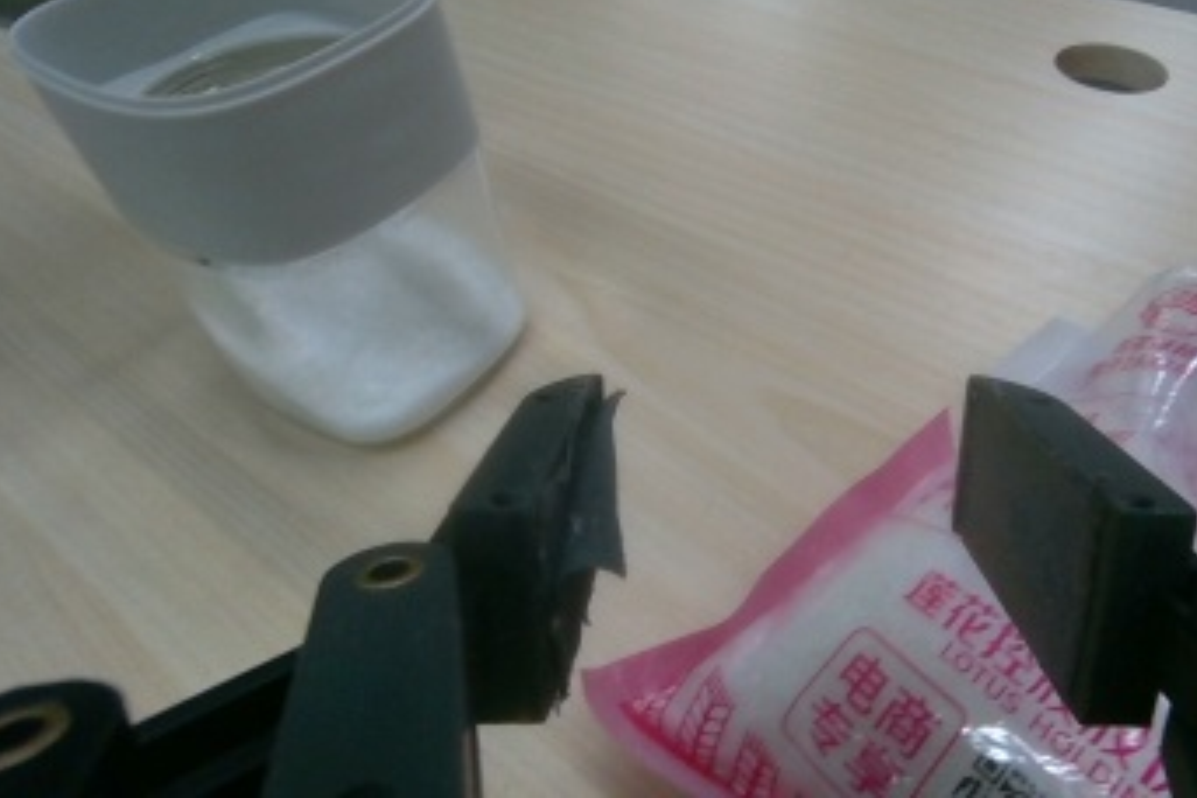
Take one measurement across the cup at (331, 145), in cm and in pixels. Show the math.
Physical span ≈ 7.5 cm
Endpoints: (172, 256), (454, 61)
Span in the image = √((454 - 172)² + (256 - 61)²) = 343 px
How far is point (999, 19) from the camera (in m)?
0.39
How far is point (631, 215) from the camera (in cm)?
27.9
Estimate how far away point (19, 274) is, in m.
0.26
